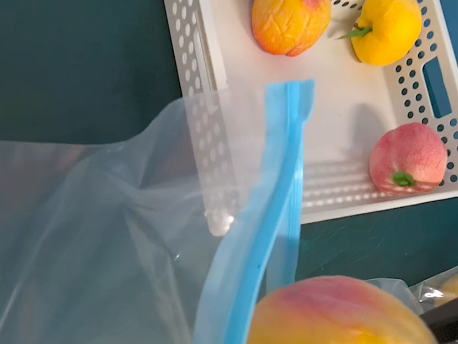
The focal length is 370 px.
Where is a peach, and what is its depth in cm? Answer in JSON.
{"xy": [290, 8], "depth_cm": 34.5}
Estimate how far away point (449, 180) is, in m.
0.437
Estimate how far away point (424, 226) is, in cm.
47.7
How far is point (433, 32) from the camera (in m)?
0.431
